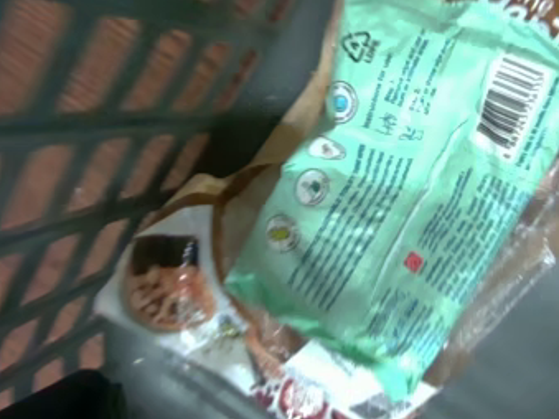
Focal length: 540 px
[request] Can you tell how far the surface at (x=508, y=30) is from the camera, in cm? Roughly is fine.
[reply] 15
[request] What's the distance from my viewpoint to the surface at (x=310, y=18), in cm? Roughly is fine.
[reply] 20
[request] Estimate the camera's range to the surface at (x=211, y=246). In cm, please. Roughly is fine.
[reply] 21
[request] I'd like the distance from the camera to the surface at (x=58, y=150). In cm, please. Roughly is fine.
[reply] 14
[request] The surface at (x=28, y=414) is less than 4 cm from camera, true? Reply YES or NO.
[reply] NO
